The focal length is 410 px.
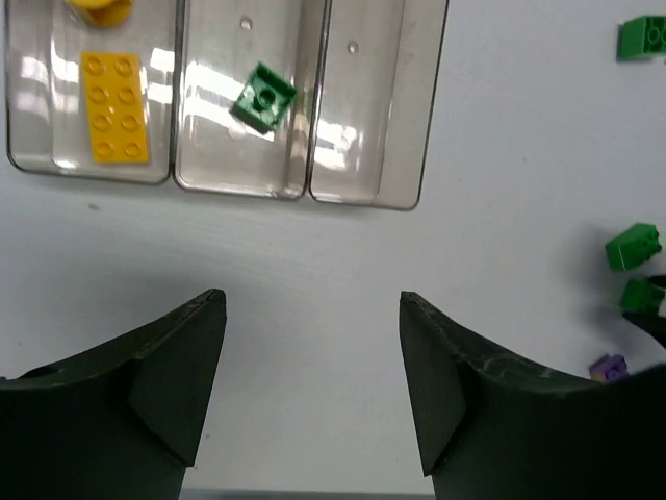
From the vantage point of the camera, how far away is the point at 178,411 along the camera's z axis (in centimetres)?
10.3

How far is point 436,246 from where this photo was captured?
1.178ft

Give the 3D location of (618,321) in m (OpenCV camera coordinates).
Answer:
(0.327, 0.075, 0.450)

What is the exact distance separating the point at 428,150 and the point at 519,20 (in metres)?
0.137

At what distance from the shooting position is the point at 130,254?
28.5 cm

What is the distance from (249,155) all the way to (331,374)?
19.3 cm

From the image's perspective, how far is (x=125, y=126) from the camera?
9.72 inches

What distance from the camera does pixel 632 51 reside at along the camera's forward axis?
0.368 meters

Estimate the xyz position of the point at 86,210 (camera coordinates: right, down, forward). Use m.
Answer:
(-0.159, -0.029, 0.271)

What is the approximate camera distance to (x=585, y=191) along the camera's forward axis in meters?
0.399

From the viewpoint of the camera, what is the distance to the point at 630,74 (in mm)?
388

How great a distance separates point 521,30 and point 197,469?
45.6cm

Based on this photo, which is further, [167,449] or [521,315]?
[521,315]

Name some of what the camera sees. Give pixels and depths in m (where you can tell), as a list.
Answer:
- tilted green square brick (263,96): 0.277 m
- flat yellow eight-stud brick (112,106): 0.245 m
- clear plastic three-bin tray (369,156)

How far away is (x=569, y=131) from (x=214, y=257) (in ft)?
1.120

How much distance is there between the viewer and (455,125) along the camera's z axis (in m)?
0.342

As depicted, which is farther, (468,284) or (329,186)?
(468,284)

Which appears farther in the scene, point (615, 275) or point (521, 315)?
point (615, 275)
